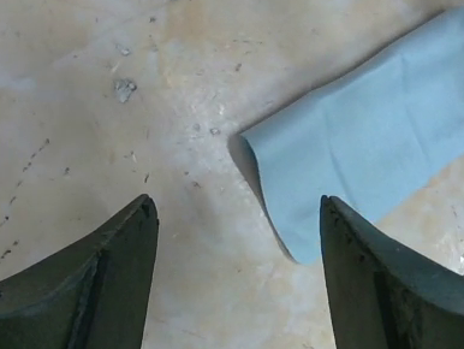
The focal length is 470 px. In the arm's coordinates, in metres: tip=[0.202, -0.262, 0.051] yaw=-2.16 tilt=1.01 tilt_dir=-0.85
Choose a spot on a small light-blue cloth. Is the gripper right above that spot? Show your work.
Small light-blue cloth: pixel (367, 138)
Spot straight below the gripper: (201, 205)
Error right in the image ≈ 0.080 m
Error up in the image ≈ 0.029 m
Image right, in the arm's axes = (cos(yaw), sin(yaw)) = (cos(-2.16), sin(-2.16)) = (-0.556, -0.831)
Image up, in the arm's axes = (-sin(yaw), cos(yaw)) = (0.831, -0.556)
Move = error right · image right + error up · image up = 0.080 · (-0.556, -0.831) + 0.029 · (0.831, -0.556) = (-0.020, -0.083) m
New position = tip + move = (0.202, -0.262) + (-0.020, -0.083) = (0.182, -0.345) m
Length of the move = √((-0.020)² + (-0.083)²) = 0.085 m
Lined up (within 0.02 m)? 0.085 ≥ 0.02, so no
